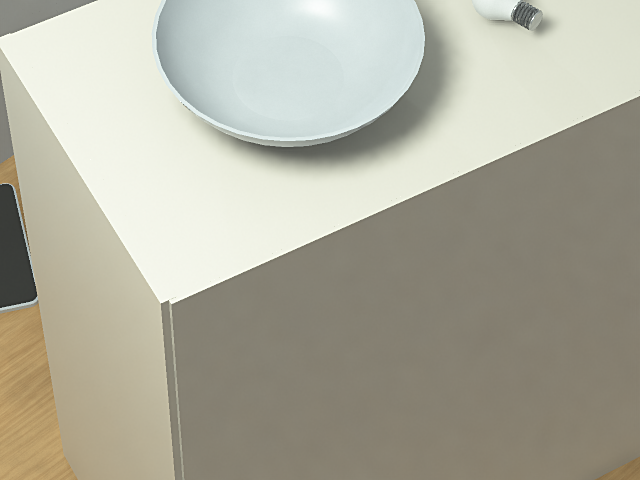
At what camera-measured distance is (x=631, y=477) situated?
6.372ft

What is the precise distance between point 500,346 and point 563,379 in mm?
128

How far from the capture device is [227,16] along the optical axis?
1474 mm

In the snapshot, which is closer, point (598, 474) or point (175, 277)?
point (175, 277)

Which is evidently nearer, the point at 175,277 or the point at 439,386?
the point at 175,277

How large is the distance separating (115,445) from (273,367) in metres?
0.267

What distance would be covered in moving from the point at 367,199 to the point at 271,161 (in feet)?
0.240

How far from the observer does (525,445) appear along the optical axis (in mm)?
1800

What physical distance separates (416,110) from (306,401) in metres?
0.243

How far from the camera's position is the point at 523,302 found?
1.597m

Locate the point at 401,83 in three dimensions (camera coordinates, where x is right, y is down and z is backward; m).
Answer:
(0.056, -0.108, -1.413)

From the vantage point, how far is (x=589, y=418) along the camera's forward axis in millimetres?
1828

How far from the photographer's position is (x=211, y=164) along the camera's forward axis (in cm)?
141.1

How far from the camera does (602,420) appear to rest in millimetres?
1846

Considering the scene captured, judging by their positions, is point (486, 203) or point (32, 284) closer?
point (486, 203)

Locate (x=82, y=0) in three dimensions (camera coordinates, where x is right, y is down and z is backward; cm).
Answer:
(-29.6, -29.8, -255.4)

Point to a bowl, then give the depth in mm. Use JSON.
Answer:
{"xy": [288, 64], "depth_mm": 1461}

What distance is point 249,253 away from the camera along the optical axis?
136.7 centimetres
